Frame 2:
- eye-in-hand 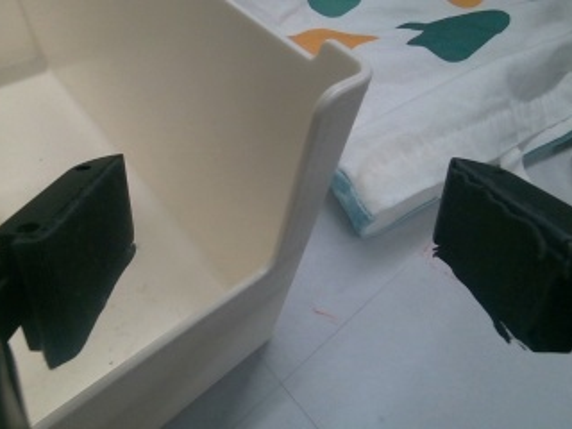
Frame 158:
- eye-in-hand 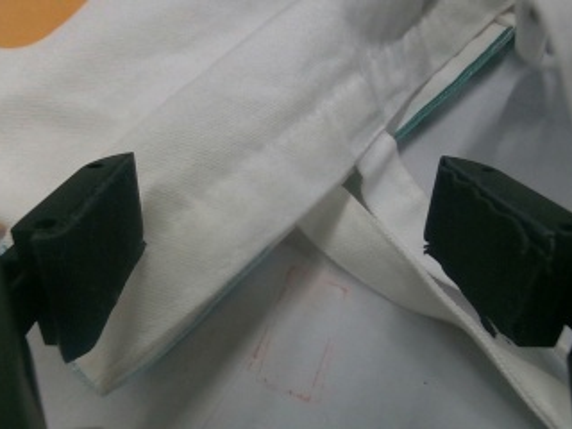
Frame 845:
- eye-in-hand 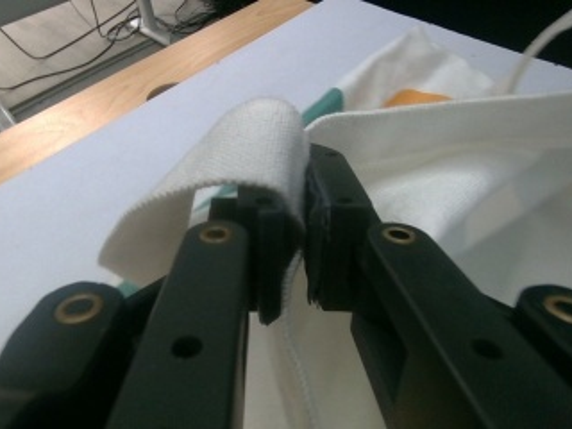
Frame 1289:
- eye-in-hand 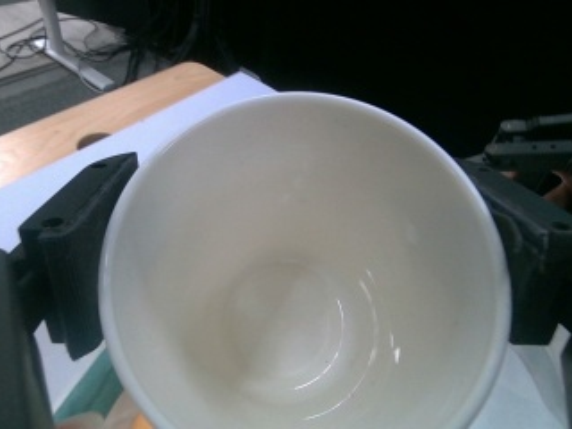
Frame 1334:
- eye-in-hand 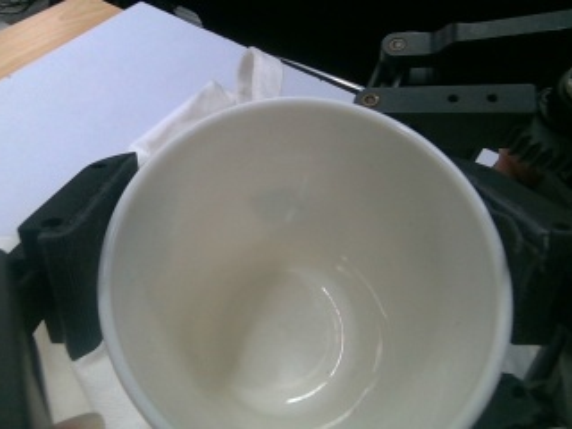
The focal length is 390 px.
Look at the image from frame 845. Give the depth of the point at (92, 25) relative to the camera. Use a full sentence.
The z-distance from the camera to the point at (92, 25) is 1.805 metres.

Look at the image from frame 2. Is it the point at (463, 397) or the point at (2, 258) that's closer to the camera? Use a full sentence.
When the point at (463, 397) and the point at (2, 258) are compared by distance to the camera, the closer is the point at (2, 258).

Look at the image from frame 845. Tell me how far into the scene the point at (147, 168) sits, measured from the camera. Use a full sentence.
The distance between the lens and the point at (147, 168) is 0.294 metres.

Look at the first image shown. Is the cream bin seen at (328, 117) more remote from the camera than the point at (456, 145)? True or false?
false

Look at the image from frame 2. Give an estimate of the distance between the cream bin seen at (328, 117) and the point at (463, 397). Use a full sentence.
The estimated distance from the point at (463, 397) to the cream bin seen at (328, 117) is 0.172 metres.

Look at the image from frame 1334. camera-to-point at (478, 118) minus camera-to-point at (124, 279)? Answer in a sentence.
The depth of the point at (478, 118) minus the depth of the point at (124, 279) comes out to 0.035 metres.

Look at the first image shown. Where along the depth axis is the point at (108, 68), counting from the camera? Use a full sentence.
The range from the camera to the point at (108, 68) is 0.189 metres.

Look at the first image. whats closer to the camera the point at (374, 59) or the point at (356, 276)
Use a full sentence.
Weighing the point at (374, 59) against the point at (356, 276) for camera distance, the nearer is the point at (356, 276).

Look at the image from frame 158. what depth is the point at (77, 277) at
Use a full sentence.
Along the camera's viewing axis, the point at (77, 277) is 0.071 metres out.

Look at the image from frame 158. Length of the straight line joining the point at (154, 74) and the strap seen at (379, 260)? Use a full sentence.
Measured in 3D, the distance from the point at (154, 74) to the strap seen at (379, 260) is 0.109 metres.

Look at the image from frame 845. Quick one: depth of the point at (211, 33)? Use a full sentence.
The camera sees the point at (211, 33) at a depth of 0.466 metres.

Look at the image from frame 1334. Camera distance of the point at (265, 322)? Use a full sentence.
Looking through the camera, the point at (265, 322) is about 0.119 metres away.

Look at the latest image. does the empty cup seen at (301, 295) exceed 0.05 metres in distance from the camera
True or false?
true

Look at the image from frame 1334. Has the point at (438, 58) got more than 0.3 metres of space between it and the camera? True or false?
false

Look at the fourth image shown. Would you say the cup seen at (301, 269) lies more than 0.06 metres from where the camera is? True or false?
true

